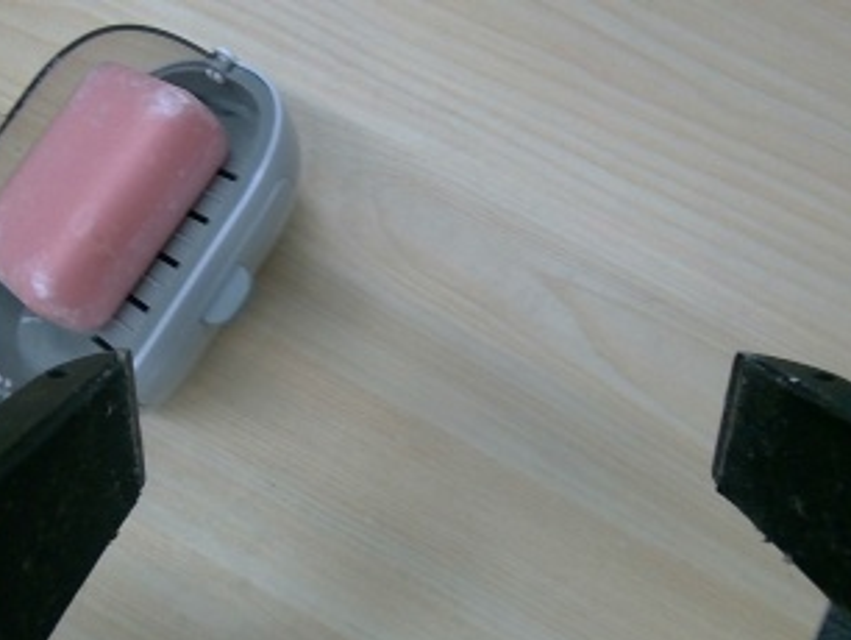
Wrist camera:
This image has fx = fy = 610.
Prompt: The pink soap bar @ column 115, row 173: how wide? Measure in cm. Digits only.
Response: 5

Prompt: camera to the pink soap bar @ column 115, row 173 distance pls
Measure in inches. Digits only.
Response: 7

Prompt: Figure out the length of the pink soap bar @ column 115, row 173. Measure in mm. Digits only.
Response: 77

